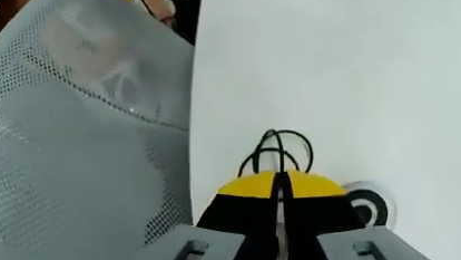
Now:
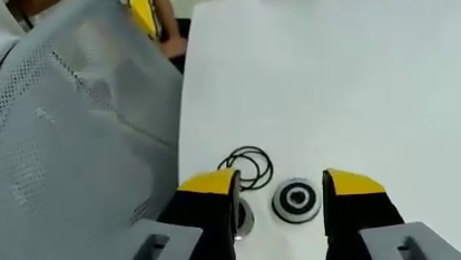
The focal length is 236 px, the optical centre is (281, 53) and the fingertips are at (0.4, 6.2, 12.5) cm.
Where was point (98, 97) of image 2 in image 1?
[92, 92]
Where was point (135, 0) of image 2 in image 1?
out of view
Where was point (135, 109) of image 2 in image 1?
[138, 99]
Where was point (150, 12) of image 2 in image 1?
out of view
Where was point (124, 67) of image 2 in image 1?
[120, 52]
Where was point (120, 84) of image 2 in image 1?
[118, 72]
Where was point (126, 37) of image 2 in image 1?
[114, 17]
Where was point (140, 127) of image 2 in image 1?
[148, 116]
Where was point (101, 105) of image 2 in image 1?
[94, 102]
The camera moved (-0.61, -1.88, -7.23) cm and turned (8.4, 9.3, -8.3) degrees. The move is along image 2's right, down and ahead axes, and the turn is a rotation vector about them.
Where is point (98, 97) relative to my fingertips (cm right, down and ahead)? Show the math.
In image 1: (92, 92)
Lens distortion: too large to triangulate
Estimated depth ≈ 19.7 cm
Right of the camera ≈ -20.0 cm
Down from the camera ≈ 4.8 cm
From the fingertips = (right, down, depth) - fingertips = (-20.0, 4.8, 19.7) - (0.4, 6.2, 12.5) = (-20.4, -1.4, 7.2) cm
Would closing now pinch that exact spot? no
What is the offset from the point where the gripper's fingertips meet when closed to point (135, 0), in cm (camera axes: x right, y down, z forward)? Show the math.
In image 1: out of view, so can't triangulate
Estimated depth ≈ 21.0 cm
Right of the camera ≈ -15.4 cm
Down from the camera ≈ -5.6 cm
From the fingertips = (right, down, depth) - fingertips = (-15.4, -5.6, 21.0) - (0.4, 6.2, 12.5) = (-15.8, -11.8, 8.5) cm
Would closing now pinch that exact spot? no
